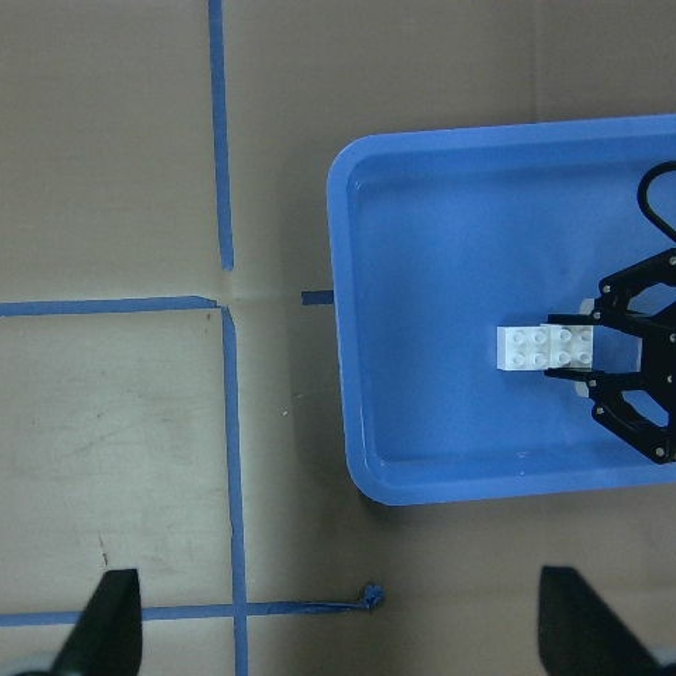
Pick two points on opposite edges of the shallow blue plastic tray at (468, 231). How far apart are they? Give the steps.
True size: about 26.7 cm
Opposite edges: (531, 124), (555, 491)
Size in the image = sqrt((555 - 531)^2 + (491 - 124)^2) = 368 px
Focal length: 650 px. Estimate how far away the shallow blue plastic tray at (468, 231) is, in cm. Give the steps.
Distance = focal length * true size / size in the image = 650 * 26.7 / 368 = 47.2 cm
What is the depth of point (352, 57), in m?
0.489
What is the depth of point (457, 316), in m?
0.500
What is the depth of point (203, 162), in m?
0.492
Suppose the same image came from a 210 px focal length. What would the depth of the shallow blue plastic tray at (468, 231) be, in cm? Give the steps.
Distance = focal length * true size / size in the image = 210 * 26.7 / 368 = 15.2 cm
